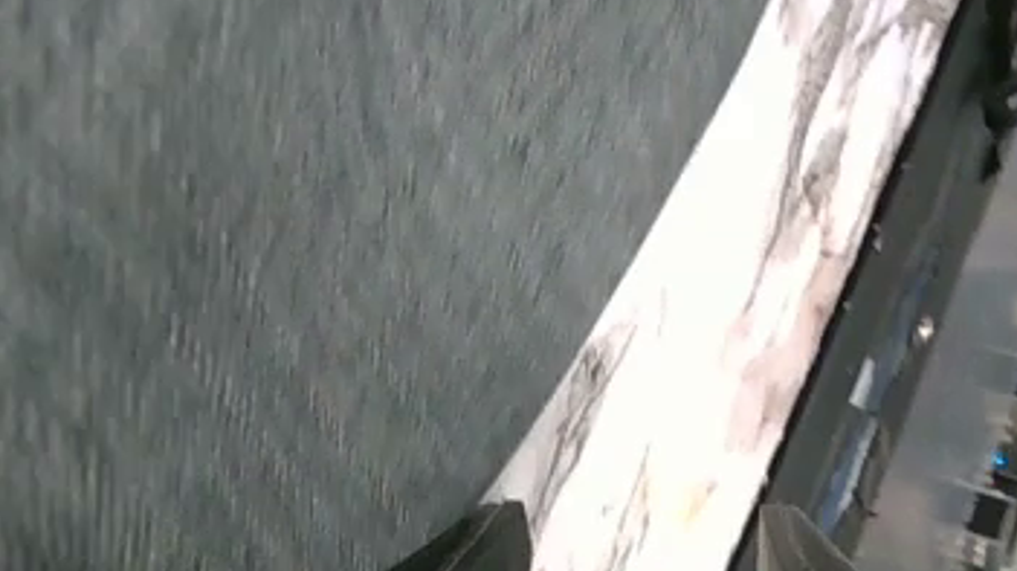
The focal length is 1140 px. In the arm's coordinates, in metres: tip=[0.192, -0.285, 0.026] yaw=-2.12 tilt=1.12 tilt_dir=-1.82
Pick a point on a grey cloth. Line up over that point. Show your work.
Grey cloth: at (239, 50)
Where the gripper would land: (518, 493)
Offset right in the picture ≈ -0.036 m
Offset up in the picture ≈ 0.072 m
Picture right, in the arm's axes = (cos(yaw), sin(yaw)) = (cos(-2.12), sin(-2.12)) = (-0.522, -0.853)
Picture up, in the arm's axes = (-sin(yaw), cos(yaw)) = (0.853, -0.522)
Move = offset right × picture right + offset up × picture up = -0.036 × (-0.522, -0.853) + 0.072 × (0.853, -0.522) = (0.080, -0.007) m
Target = tip + move = (0.192, -0.285) + (0.080, -0.007) = (0.272, -0.292) m
Distance to move = √(0.080² + (-0.007)²) = 0.080 m
Already lined up (within 0.02 m)? 0.080 ≥ 0.02, so no
